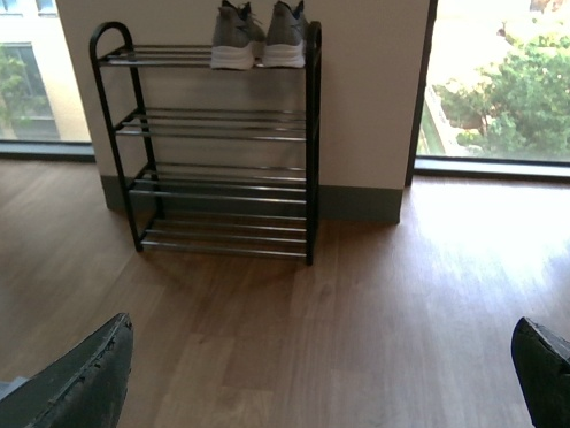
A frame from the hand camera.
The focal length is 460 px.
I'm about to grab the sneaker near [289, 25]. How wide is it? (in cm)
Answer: 7.6 cm
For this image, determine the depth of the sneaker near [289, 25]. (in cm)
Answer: 90.2 cm
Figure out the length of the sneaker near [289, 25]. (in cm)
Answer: 11.5 cm
